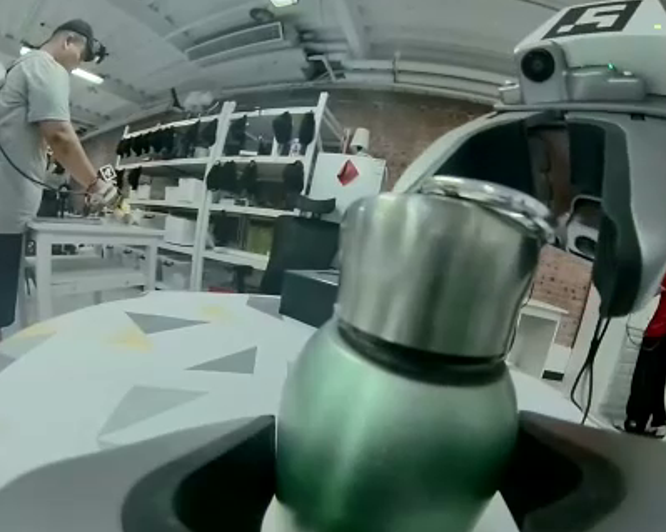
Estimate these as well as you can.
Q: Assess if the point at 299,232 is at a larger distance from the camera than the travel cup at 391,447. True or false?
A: True
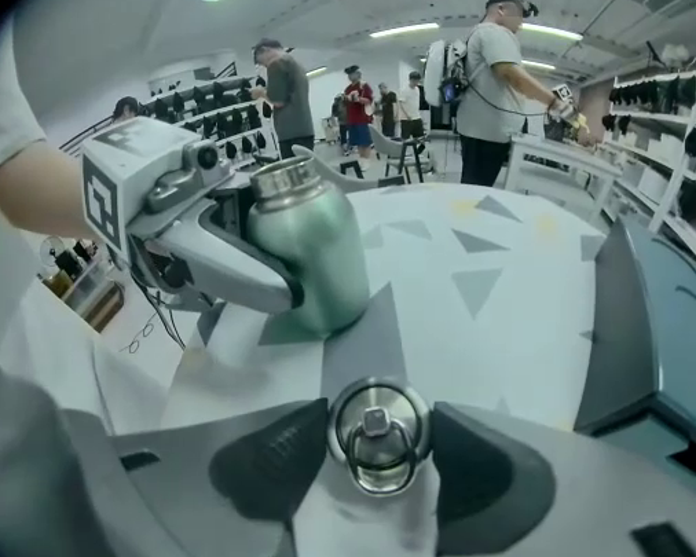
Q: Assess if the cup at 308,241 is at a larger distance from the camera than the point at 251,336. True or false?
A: False
